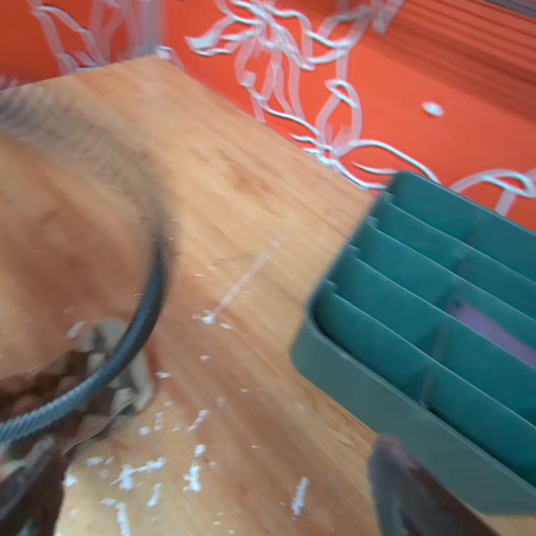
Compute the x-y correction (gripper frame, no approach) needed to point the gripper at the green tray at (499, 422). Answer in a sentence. The alignment correction needed for the green tray at (499, 422) in the gripper's frame is 24.7 centimeters right and 15.5 centimeters down.
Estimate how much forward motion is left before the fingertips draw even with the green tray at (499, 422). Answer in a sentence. The gripper's remaining advance to be level with the green tray at (499, 422) is 13.6 centimeters.
